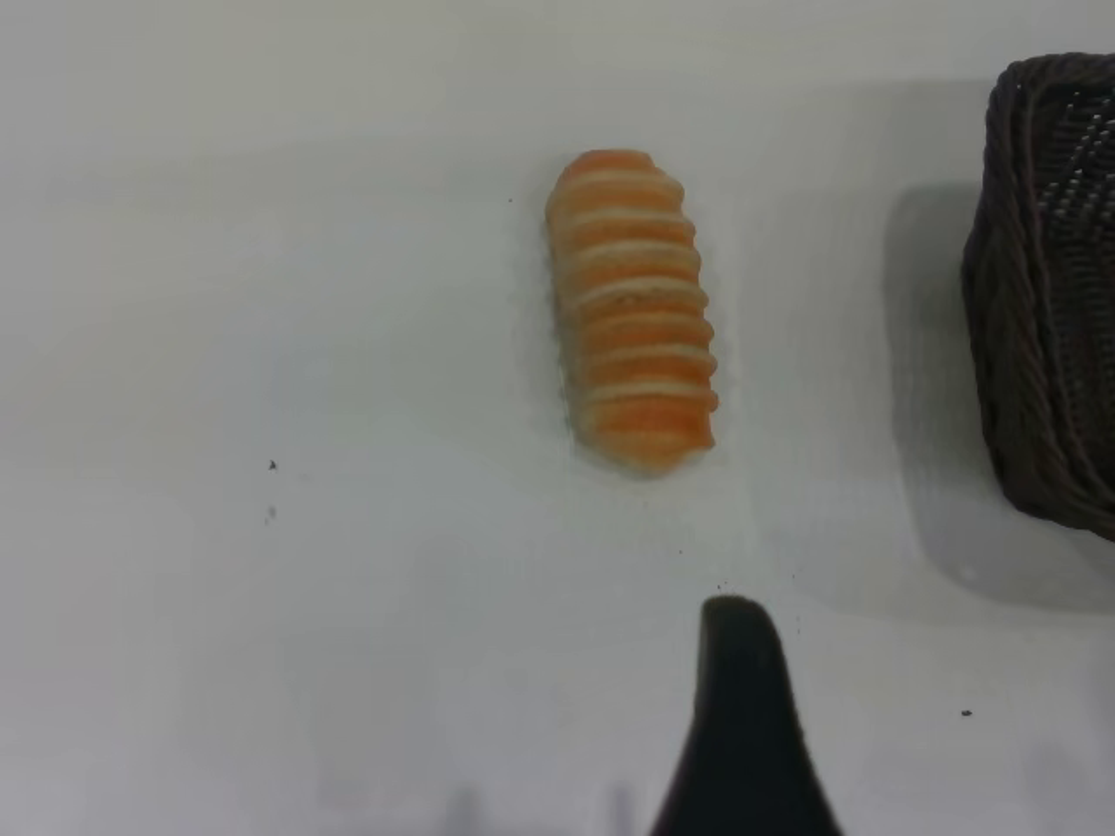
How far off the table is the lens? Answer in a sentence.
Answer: The camera is at 42.9 centimetres.
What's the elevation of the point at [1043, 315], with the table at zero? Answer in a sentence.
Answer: Its height is 9.3 centimetres.
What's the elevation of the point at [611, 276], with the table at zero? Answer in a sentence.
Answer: It's 3.9 centimetres up.
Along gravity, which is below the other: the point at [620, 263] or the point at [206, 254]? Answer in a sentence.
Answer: It's the point at [206, 254].
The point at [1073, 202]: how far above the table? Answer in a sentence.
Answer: It's 2.5 centimetres up.
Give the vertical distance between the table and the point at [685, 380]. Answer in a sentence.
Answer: It's 3.6 centimetres up.
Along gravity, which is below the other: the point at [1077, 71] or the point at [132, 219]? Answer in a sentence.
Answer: The point at [132, 219] is lower.
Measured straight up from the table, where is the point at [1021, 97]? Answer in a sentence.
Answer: Its height is 9.4 centimetres.
